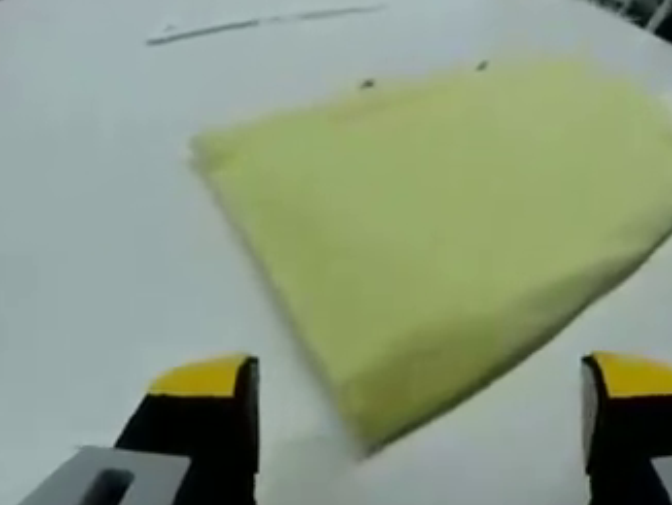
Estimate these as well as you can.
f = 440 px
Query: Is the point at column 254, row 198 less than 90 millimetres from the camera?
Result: no
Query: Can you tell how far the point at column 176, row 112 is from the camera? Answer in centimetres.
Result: Maybe 29.5 centimetres.
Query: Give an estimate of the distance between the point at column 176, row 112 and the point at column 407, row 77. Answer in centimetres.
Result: Somewhere around 18.7 centimetres.
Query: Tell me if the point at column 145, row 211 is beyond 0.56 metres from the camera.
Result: no
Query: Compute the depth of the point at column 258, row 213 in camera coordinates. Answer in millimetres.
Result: I'd estimate 220 millimetres.
